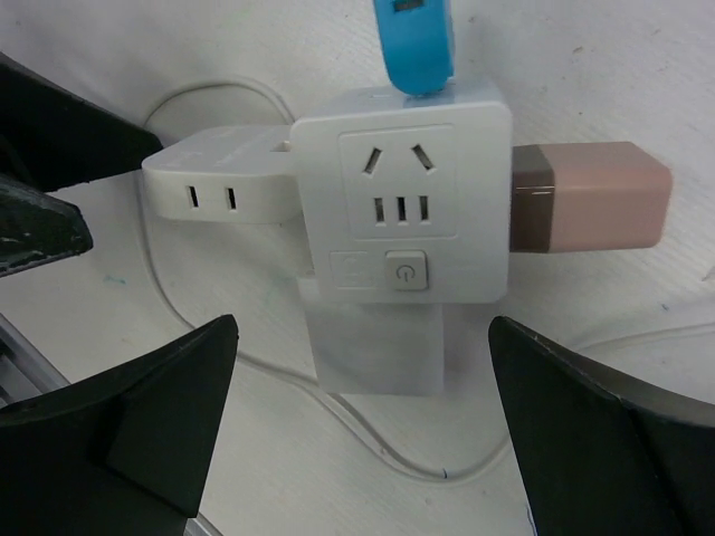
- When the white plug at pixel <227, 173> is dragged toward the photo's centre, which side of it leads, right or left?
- right
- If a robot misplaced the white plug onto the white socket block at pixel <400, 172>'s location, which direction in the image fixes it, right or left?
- left
